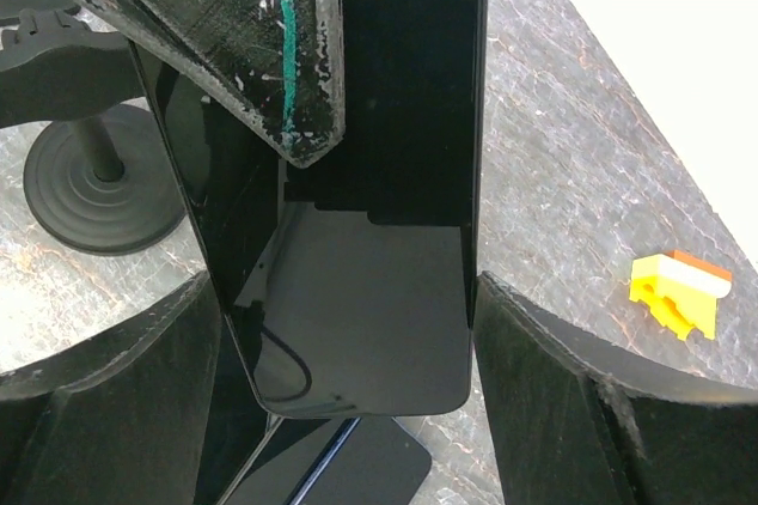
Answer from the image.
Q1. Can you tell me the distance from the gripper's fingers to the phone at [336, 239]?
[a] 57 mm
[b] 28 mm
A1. [b]

